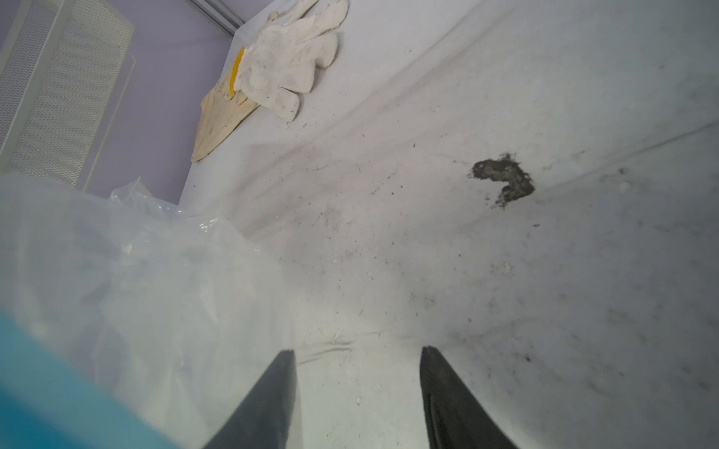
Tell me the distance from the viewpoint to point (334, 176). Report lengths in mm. 214 mm
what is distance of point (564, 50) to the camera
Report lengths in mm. 128 mm
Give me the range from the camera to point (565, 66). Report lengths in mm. 126 mm
